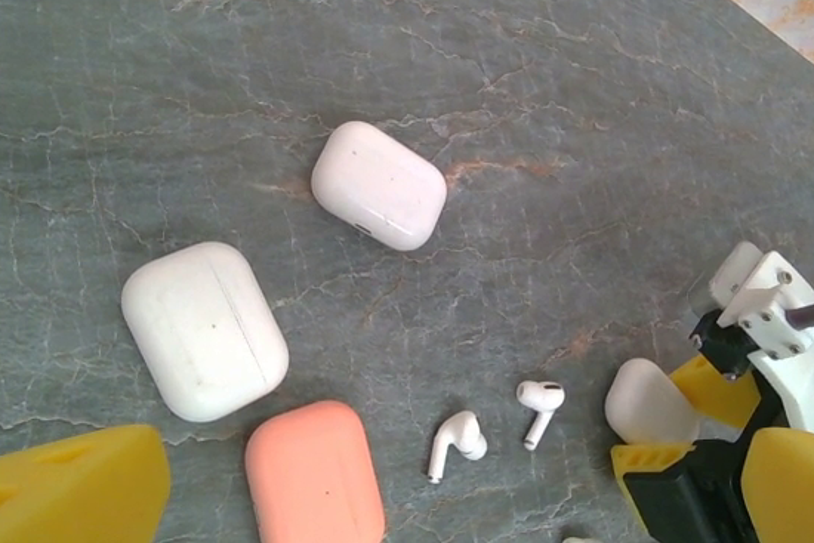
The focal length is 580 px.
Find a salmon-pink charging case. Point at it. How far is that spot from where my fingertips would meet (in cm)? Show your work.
Where the fingertips would meet: at (454, 454), depth ≈ 9.4 cm
Salmon-pink charging case: at (311, 474), depth ≈ 20.5 cm
Ahead = object depth - fingertip depth = 20.5 - 9.4 = 11.1 cm
Right of the fingertips ≈ -4.9 cm
Down from the fingertips ≈ 4.8 cm
Straight-line distance = √(ahead² + right² + down²) = √(11.1² + (-4.9)² + 4.8²) = 13.0 cm
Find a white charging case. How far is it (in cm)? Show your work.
Position in the image: (203, 326)
Edges: (169, 255), (241, 406)
Apparent span = √((241 - 169)² + (406 - 255)²) = 167 px
Actual span ≈ 5.8 cm
Distance = focal length × actual span / apparent span = 580 × 5.8 / 167 = 20.1 cm
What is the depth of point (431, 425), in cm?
25.6
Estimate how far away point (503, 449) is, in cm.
27.3
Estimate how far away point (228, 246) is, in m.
0.21
